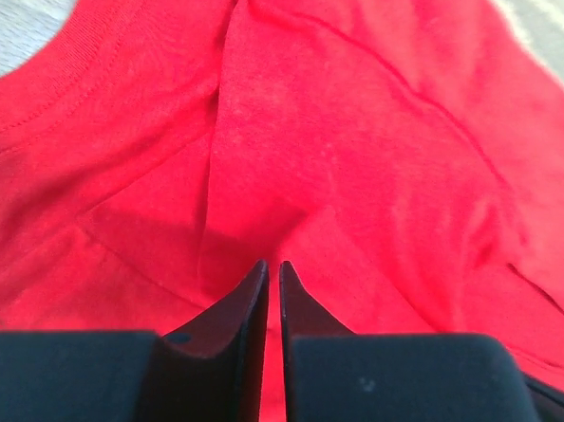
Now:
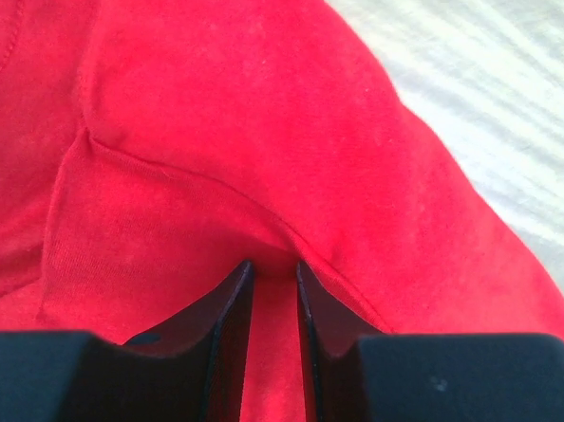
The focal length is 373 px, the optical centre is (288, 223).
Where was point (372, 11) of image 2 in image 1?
out of view
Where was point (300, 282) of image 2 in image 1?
on the gripper
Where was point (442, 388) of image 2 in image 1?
on the gripper
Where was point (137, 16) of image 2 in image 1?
out of view
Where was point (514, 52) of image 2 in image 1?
out of view
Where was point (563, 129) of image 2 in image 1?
out of view
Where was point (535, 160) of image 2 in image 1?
out of view
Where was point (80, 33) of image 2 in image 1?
out of view
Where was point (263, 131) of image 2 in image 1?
out of view
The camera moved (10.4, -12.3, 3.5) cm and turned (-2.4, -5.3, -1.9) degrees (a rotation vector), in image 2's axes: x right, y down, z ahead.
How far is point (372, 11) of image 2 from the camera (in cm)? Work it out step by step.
Same point in image 1: out of view, so can't triangulate
Depth by eye ≈ 14.5 cm
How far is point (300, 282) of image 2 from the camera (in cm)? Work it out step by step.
Same point in image 1: it moves with the camera, so can't triangulate
Depth by eye ≈ 12.0 cm
